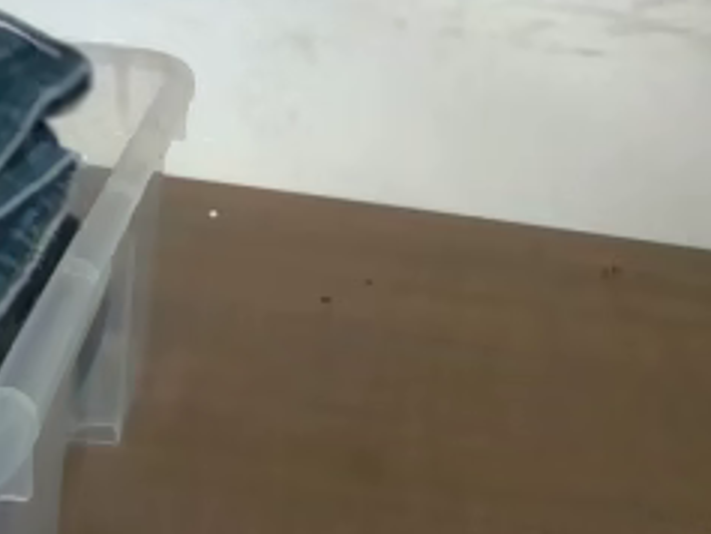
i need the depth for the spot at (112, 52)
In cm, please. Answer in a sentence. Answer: Looking through the camera, the spot at (112, 52) is about 39.1 cm away.
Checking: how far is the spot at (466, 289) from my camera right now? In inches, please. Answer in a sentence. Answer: The distance between the lens and the spot at (466, 289) is 21.5 in.
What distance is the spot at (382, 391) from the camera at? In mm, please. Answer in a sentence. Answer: From where the picture was taken, the spot at (382, 391) is about 448 mm away.
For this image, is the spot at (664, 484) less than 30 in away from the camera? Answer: yes
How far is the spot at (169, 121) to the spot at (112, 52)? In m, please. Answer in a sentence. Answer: The direct distance between the spot at (169, 121) and the spot at (112, 52) works out to 0.067 m.
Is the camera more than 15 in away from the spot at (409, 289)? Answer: yes
